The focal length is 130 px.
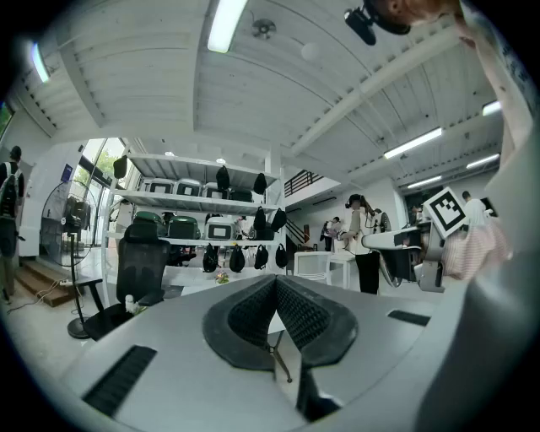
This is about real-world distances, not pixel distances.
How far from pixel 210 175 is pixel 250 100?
3.990 feet

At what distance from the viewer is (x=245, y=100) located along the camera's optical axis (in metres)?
1.44

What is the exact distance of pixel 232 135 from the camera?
1985 mm

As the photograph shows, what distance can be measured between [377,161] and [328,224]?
266.6 cm

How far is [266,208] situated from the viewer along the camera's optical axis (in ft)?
4.94

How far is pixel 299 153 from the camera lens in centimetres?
253.9

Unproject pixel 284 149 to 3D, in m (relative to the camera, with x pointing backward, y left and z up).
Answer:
(-2.439, -0.250, 1.328)

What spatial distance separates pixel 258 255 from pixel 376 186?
14.255ft

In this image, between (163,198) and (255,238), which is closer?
(163,198)

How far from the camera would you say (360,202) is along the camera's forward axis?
55.21 inches

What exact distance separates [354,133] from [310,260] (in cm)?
240.1

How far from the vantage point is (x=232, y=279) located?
3.921 feet

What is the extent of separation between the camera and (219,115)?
1.63 meters

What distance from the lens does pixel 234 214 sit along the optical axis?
6.363 feet

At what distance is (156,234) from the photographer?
0.85 meters

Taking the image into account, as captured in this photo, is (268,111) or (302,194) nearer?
(268,111)

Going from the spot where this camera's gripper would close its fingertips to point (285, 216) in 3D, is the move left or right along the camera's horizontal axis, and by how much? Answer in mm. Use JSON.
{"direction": "right", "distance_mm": 145}

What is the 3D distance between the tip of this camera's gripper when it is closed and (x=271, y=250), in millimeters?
1821

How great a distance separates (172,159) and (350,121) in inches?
103.50

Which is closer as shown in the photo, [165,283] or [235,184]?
[165,283]

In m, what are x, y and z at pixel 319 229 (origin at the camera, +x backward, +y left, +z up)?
(-5.185, -1.979, -0.653)

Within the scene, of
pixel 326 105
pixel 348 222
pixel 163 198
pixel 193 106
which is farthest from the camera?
pixel 348 222

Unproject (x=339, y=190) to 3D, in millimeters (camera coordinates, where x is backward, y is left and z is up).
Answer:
(-4375, -2488, 902)

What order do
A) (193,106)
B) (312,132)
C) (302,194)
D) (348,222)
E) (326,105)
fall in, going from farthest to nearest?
(302,194)
(348,222)
(312,132)
(326,105)
(193,106)

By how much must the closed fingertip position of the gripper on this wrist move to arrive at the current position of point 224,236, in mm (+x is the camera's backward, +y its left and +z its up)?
(-1161, 504, -178)

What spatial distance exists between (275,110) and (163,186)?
1860 millimetres

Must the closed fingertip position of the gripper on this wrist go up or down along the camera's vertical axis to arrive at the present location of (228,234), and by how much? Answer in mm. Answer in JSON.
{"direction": "down", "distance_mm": 162}
